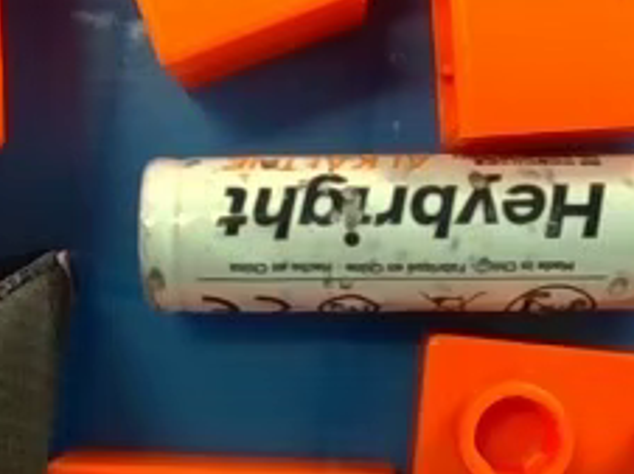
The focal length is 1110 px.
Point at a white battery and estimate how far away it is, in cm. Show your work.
Location: (419, 237)
Edge pixels: (421, 155), (422, 309)
Size in the image = √((422 - 421)² + (309 - 155)²) = 154 px
Physical size ≈ 1.4 cm
Depth = focal length · physical size / size in the image = 1110 · 1.4 / 154 = 10.1 cm
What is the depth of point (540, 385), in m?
0.09
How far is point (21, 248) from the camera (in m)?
0.11
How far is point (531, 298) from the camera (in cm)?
9.9
